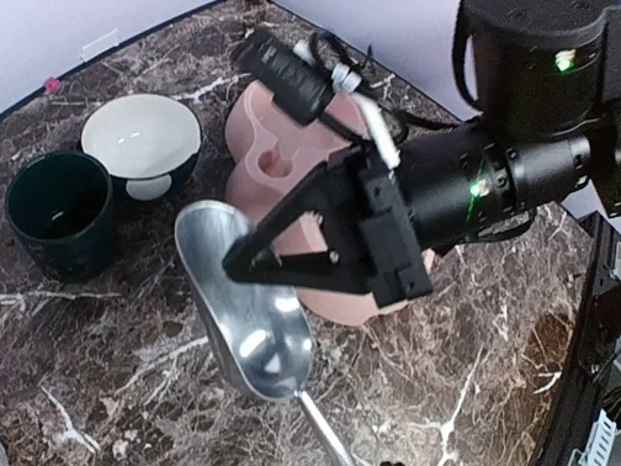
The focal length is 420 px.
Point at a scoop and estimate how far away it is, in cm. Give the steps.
Location: (250, 317)
Edges: (218, 358), (308, 325)
Size in the image = sqrt((308 - 218)^2 + (358 - 325)^2) = 96 px
True size: about 5.5 cm
Distance = focal length * true size / size in the image = 420 * 5.5 / 96 = 24.1 cm
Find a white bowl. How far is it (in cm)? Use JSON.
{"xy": [141, 138], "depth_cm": 40.5}
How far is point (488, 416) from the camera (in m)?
0.37
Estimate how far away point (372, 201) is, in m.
0.17
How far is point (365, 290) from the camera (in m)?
0.21
